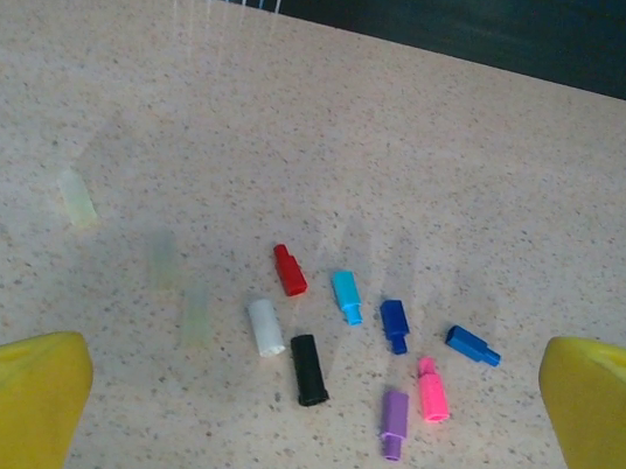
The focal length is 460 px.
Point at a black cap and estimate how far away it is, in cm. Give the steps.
Pixel: (313, 393)
Edges: (297, 336), (315, 403)
Apparent size = √((315 - 297)² + (403 - 336)²) = 69 px
Real size ≈ 3.8 cm
Depth = focal length × real size / apparent size = 460 × 3.8 / 69 = 25.3 cm
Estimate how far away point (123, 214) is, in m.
0.303
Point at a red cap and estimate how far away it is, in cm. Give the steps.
Pixel: (292, 279)
Edges: (275, 246), (299, 293)
Apparent size = √((299 - 275)² + (293 - 246)²) = 53 px
Real size ≈ 3.6 cm
Depth = focal length × real size / apparent size = 460 × 3.6 / 53 = 31.2 cm
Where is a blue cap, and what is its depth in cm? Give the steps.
Pixel: (345, 287)
Edges: (339, 271), (356, 324)
Apparent size = √((356 - 339)² + (324 - 271)²) = 56 px
Real size ≈ 3.6 cm
Depth = focal length × real size / apparent size = 460 × 3.6 / 56 = 29.6 cm
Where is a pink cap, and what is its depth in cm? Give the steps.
Pixel: (436, 411)
Edges: (426, 357), (436, 421)
Apparent size = √((436 - 426)² + (421 - 357)²) = 65 px
Real size ≈ 3.6 cm
Depth = focal length × real size / apparent size = 460 × 3.6 / 65 = 25.5 cm
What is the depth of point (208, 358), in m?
0.259
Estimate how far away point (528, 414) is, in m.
0.286
